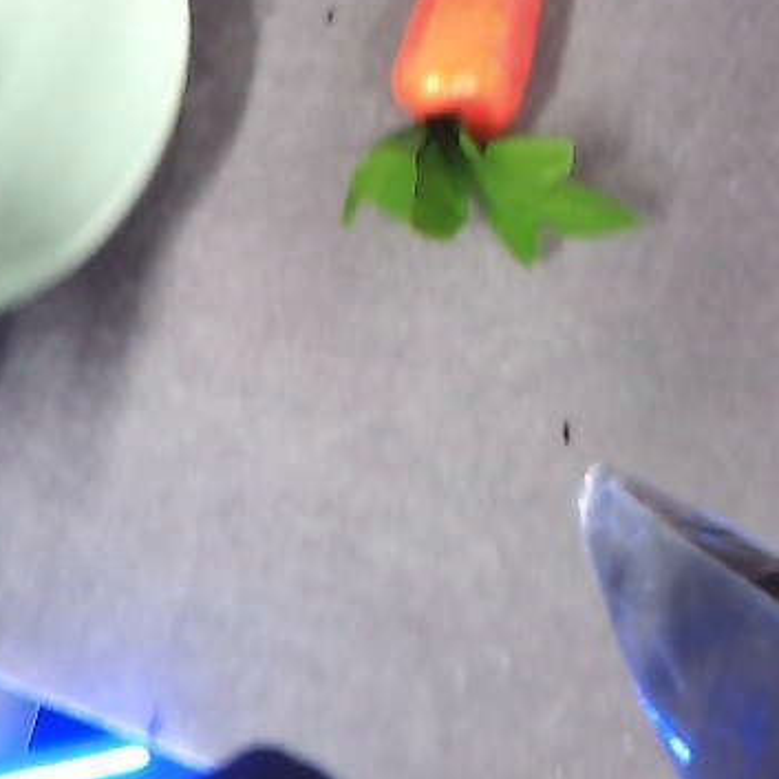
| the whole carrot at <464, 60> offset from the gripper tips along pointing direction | 19 cm |
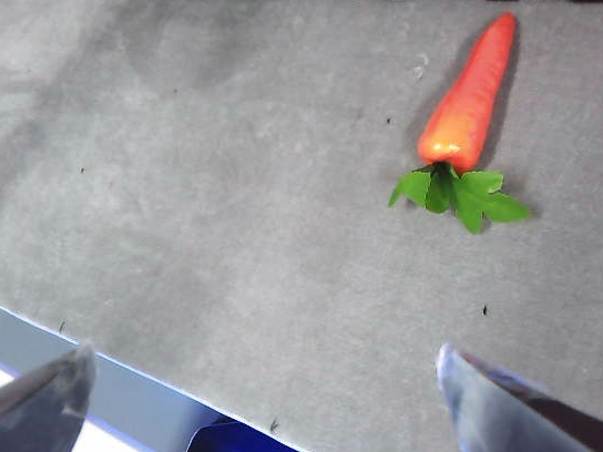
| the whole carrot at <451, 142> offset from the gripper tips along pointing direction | 22 cm |
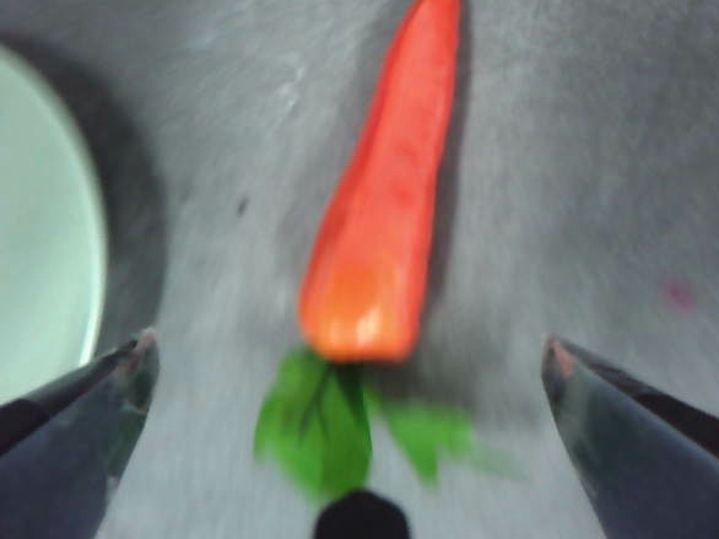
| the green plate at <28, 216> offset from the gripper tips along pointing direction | 10 cm |
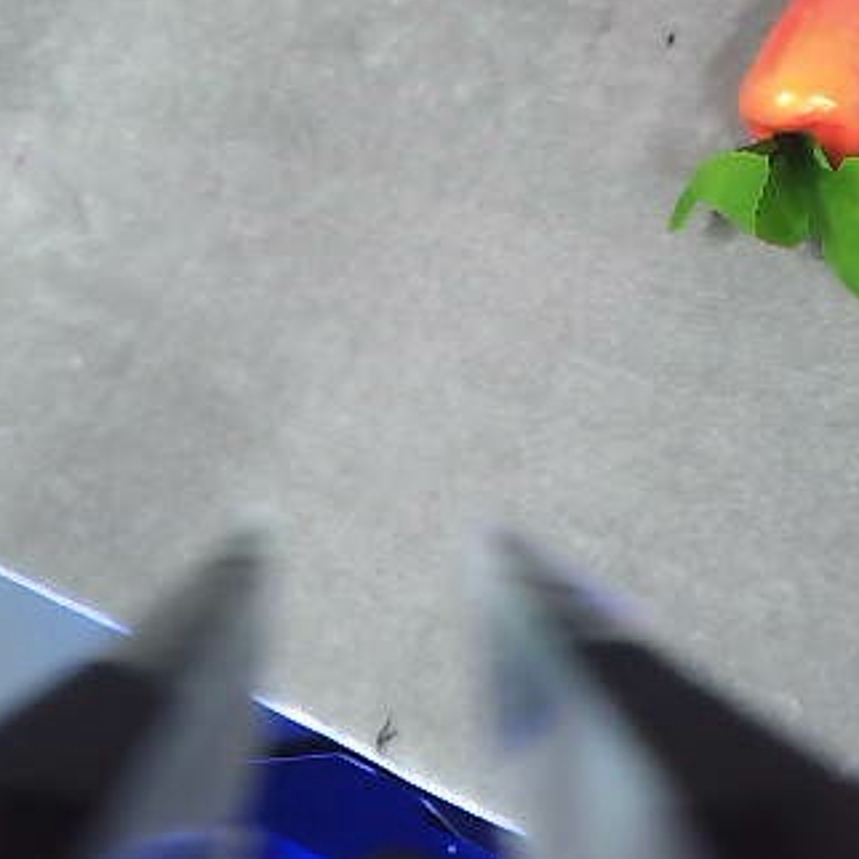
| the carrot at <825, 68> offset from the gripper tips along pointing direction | 24 cm |
